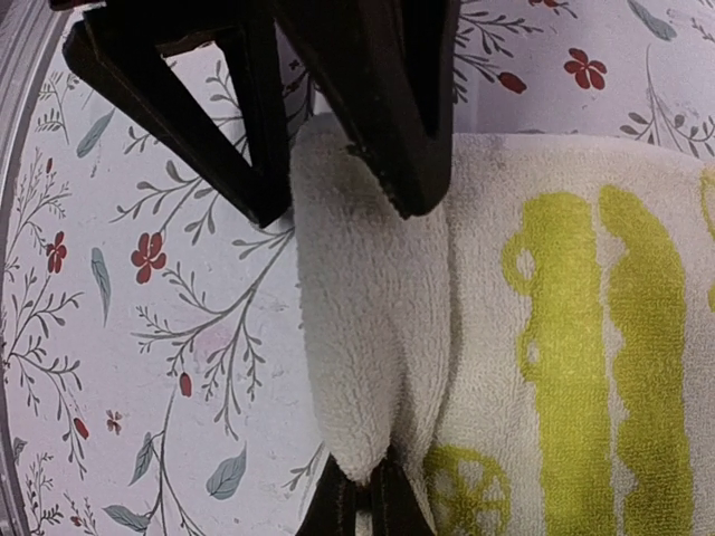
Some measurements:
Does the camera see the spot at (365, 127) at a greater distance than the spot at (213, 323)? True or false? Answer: false
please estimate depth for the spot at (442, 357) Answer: It's roughly 100 millimetres from the lens.
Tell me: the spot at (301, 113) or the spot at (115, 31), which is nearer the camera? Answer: That would be the spot at (115, 31).
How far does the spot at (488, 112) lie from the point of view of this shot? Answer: Close to 107 millimetres.
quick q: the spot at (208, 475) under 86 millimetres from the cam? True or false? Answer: false
